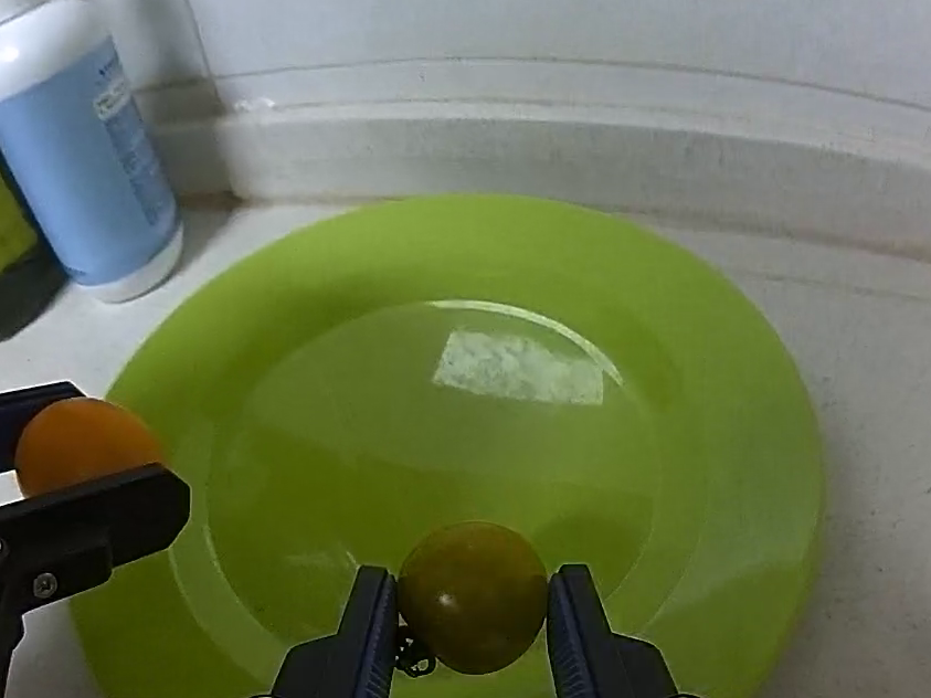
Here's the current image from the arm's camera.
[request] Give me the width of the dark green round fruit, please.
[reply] 2.8 centimeters
